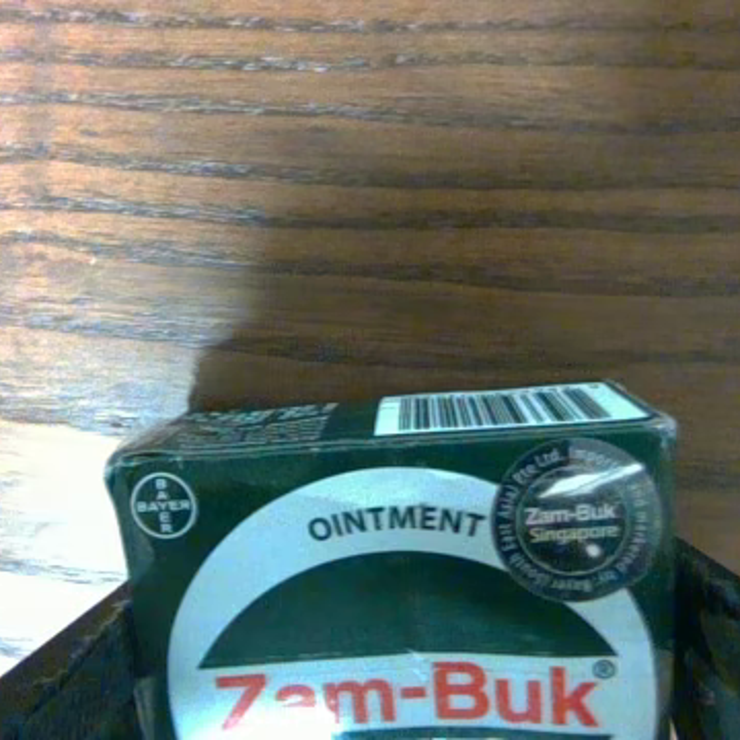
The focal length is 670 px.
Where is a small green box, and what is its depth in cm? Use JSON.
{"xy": [399, 551], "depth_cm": 7.1}
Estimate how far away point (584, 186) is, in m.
0.09
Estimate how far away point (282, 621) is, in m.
0.07
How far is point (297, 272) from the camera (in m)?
0.09
